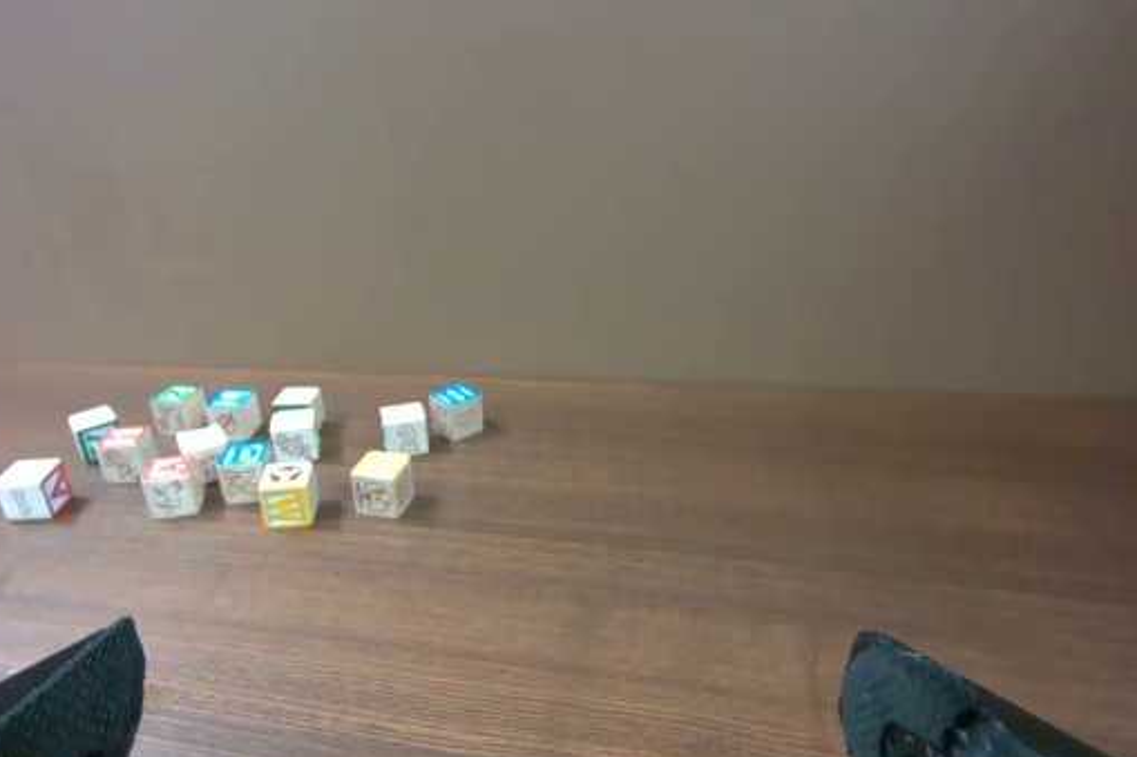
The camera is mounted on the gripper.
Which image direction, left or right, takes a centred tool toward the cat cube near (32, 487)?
Left
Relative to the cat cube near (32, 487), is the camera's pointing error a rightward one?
Yes
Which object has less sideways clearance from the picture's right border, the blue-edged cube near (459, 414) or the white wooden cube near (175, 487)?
The blue-edged cube
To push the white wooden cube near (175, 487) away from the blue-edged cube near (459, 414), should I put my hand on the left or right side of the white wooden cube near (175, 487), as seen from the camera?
Right
